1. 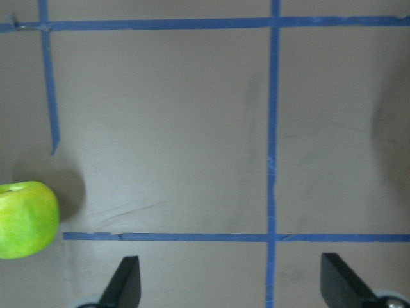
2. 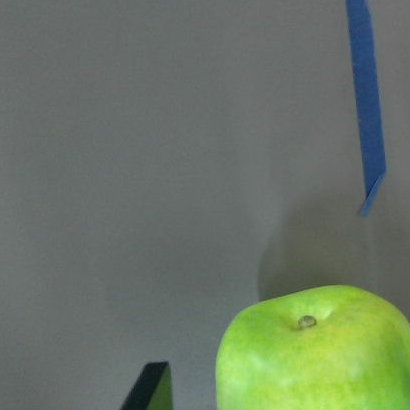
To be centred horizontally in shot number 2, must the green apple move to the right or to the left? Left
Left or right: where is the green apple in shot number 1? Left
